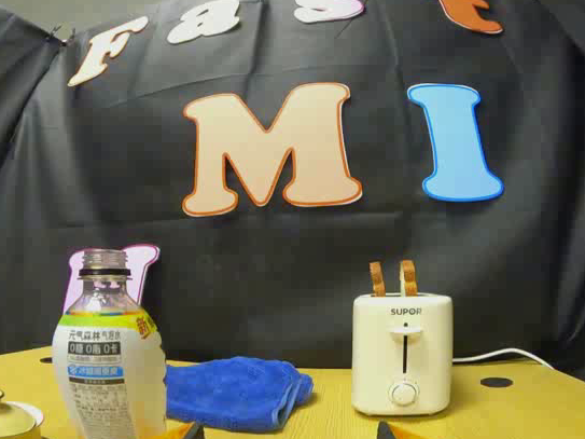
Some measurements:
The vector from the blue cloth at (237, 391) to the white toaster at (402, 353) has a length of two hundred sixteen millimetres.
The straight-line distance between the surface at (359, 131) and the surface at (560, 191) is four hundred thirty-seven millimetres.
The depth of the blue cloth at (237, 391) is three hundred eighty-seven millimetres.
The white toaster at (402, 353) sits three hundred fifty millimetres from the camera.
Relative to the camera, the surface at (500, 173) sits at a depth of five hundred ninety-three millimetres.
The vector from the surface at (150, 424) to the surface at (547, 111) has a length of eight hundred sixty-three millimetres.
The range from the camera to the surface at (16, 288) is eight hundred forty-three millimetres.
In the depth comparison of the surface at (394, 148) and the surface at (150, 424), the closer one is the surface at (150, 424).
